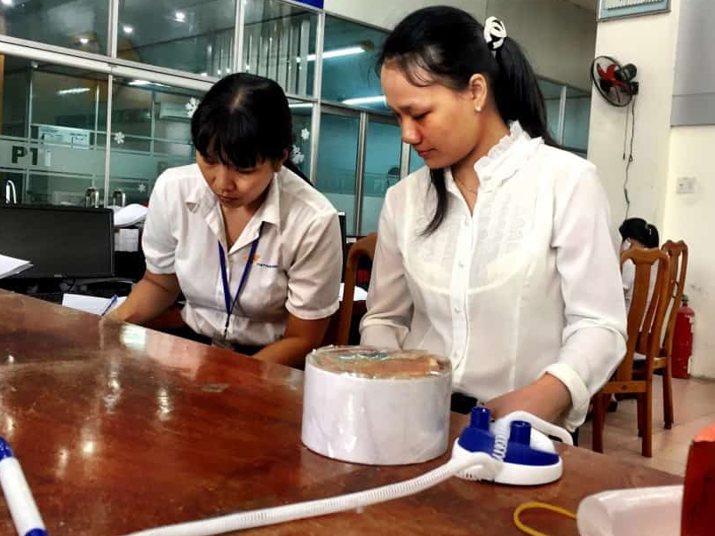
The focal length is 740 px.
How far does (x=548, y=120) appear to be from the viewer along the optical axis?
4.51 feet

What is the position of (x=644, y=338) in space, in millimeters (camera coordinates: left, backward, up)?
(-1259, -3225, -309)

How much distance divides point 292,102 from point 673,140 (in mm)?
2791

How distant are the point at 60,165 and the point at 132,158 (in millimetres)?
504

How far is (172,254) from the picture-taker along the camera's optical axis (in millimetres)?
1752

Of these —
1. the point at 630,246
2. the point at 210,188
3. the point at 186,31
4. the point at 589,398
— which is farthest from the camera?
the point at 186,31

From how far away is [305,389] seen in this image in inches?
26.1

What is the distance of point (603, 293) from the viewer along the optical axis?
113cm

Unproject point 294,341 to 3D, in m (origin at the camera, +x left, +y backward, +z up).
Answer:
(0.13, -1.54, -0.15)

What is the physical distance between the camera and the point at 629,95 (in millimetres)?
5031

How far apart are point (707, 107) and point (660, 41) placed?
0.56 metres

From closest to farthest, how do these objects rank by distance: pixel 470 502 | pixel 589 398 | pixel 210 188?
pixel 470 502 → pixel 589 398 → pixel 210 188

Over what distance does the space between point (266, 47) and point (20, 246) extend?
11.7 feet

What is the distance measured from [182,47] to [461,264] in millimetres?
4433

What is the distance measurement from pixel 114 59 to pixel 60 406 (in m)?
4.38

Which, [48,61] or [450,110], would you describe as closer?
[450,110]

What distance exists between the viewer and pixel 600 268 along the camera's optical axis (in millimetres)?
1133

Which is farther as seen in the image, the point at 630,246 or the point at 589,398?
the point at 630,246

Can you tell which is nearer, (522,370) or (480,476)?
(480,476)

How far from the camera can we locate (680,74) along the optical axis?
192 inches

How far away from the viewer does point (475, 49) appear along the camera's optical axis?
3.83 feet

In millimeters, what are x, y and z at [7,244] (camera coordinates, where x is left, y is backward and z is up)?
(1127, -2386, 76)

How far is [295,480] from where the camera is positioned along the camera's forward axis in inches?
23.2
